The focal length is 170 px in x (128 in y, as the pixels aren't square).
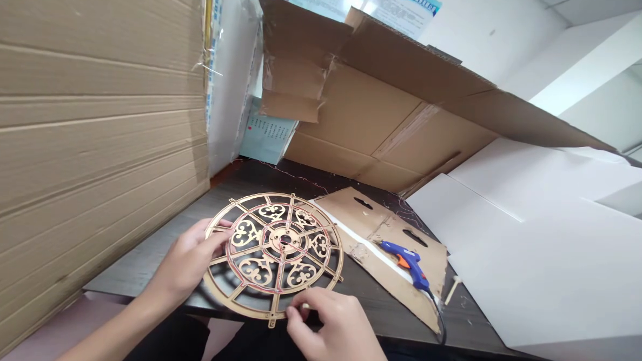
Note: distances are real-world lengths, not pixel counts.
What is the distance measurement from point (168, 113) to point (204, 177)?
0.196 metres

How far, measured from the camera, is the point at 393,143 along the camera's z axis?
640 mm

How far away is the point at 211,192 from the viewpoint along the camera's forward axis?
1.322 ft

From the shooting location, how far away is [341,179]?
30.04 inches

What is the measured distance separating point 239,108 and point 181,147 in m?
0.238

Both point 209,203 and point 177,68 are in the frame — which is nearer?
point 177,68

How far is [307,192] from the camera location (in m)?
0.553

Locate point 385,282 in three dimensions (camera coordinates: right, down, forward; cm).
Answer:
(13.2, 27.6, 35.8)

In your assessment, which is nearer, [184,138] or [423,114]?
[184,138]

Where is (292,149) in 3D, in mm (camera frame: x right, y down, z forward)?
(-116, -164, 692)

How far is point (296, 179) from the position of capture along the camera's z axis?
1.994ft

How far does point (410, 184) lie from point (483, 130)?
34.9 centimetres

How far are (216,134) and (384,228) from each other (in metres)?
0.557

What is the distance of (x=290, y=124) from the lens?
0.539m

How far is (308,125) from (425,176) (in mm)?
566

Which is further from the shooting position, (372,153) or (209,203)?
(372,153)

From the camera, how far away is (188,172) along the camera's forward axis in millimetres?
310

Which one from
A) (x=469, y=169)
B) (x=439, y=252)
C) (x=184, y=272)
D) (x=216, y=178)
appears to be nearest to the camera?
(x=184, y=272)

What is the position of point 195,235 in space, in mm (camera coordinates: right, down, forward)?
(-173, 101, 234)

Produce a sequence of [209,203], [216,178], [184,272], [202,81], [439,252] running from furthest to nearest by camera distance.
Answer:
1. [439,252]
2. [216,178]
3. [209,203]
4. [202,81]
5. [184,272]

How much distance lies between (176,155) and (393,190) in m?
0.823

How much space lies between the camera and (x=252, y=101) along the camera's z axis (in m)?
0.482

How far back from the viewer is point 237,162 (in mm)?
588
